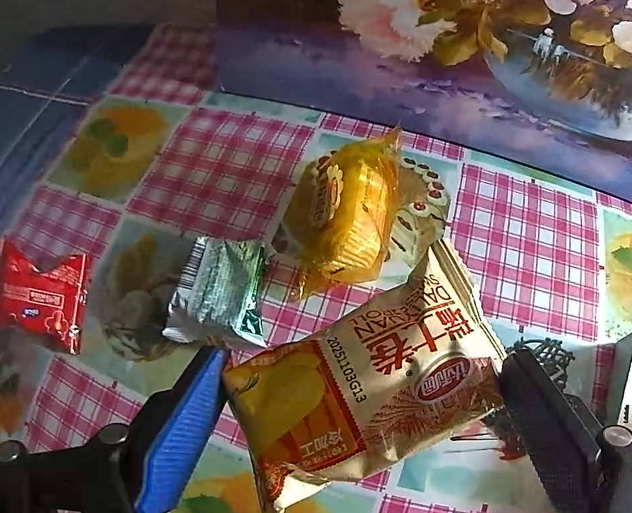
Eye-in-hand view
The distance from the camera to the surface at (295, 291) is 0.267 meters.
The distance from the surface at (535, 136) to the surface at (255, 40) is 0.243 meters.
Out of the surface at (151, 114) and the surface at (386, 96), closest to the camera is the surface at (386, 96).
